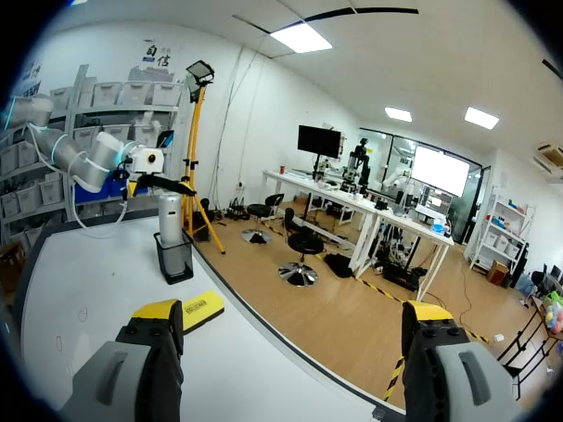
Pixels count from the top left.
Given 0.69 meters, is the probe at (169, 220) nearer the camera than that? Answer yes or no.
Yes

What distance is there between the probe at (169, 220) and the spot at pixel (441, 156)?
2.13 meters

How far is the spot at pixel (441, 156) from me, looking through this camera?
1.39 meters

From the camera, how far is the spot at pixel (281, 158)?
3.53 meters

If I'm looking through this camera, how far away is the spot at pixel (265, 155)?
3.26 meters

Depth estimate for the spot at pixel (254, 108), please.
2.76 meters

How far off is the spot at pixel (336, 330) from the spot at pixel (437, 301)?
1.43 meters

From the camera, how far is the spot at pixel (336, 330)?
1.16 meters

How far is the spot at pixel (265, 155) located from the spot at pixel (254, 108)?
0.84 meters

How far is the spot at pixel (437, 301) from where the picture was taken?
1.50 meters

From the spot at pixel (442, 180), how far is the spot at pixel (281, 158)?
2.72 meters

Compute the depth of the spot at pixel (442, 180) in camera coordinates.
1.42 meters

